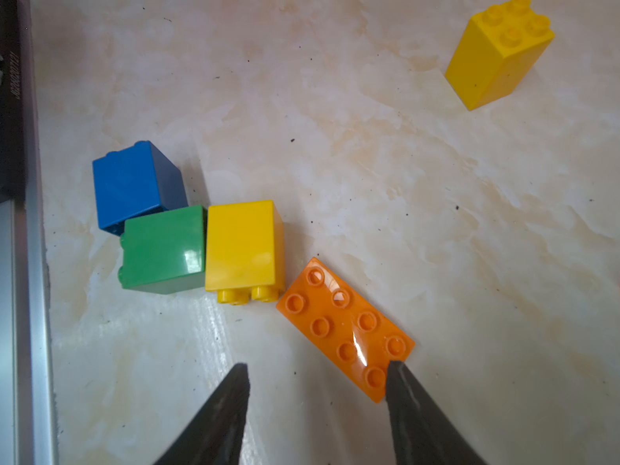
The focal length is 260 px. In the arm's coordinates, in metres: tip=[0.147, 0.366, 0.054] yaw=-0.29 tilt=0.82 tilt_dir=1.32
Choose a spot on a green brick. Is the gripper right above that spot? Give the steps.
Green brick: at (161, 249)
Going straight down, the gripper lands at: (319, 365)
Error right in the image: about -0.073 m
Error up in the image: about 0.048 m
Image right, in the arm's axes = (cos(yaw), sin(yaw)) = (cos(-0.29), sin(-0.29)) = (0.958, -0.286)
Image up, in the arm's axes = (-sin(yaw), cos(yaw)) = (0.286, 0.958)
Move = error right * image right + error up * image up = -0.073 * (0.958, -0.286) + 0.048 * (0.286, 0.958) = (-0.056, 0.067) m
New position = tip + move = (0.147, 0.366) + (-0.056, 0.067) = (0.091, 0.433) m
Distance to move = sqrt((-0.056)^2 + 0.067^2) = 0.087 m
Lined up (within 0.02 m)? 0.087 >= 0.02, so no
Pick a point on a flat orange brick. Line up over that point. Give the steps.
Flat orange brick: at (344, 329)
Going straight down, the gripper lands at: (319, 365)
Error right in the image: about 0.013 m
Error up in the image: about 0.016 m
Image right, in the arm's axes = (cos(yaw), sin(yaw)) = (cos(-0.29), sin(-0.29)) = (0.958, -0.286)
Image up, in the arm's axes = (-sin(yaw), cos(yaw)) = (0.286, 0.958)
Move = error right * image right + error up * image up = 0.013 * (0.958, -0.286) + 0.016 * (0.286, 0.958) = (0.017, 0.012) m
New position = tip + move = (0.147, 0.366) + (0.017, 0.012) = (0.164, 0.378) m
Distance to move = sqrt(0.017^2 + 0.012^2) = 0.021 m
Lined up to begin with (within 0.02 m)? 0.021 >= 0.02, so no
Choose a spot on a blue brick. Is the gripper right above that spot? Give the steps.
Blue brick: at (135, 184)
Going straight down, the gripper lands at: (319, 365)
Error right in the image: about -0.094 m
Error up in the image: about 0.080 m
Image right, in the arm's axes = (cos(yaw), sin(yaw)) = (cos(-0.29), sin(-0.29)) = (0.958, -0.286)
Image up, in the arm's axes = (-sin(yaw), cos(yaw)) = (0.286, 0.958)
Move = error right * image right + error up * image up = -0.094 * (0.958, -0.286) + 0.080 * (0.286, 0.958) = (-0.067, 0.104) m
New position = tip + move = (0.147, 0.366) + (-0.067, 0.104) = (0.080, 0.470) m
Distance to move = sqrt((-0.067)^2 + 0.104^2) = 0.124 m
Lined up (within 0.02 m)? 0.124 >= 0.02, so no
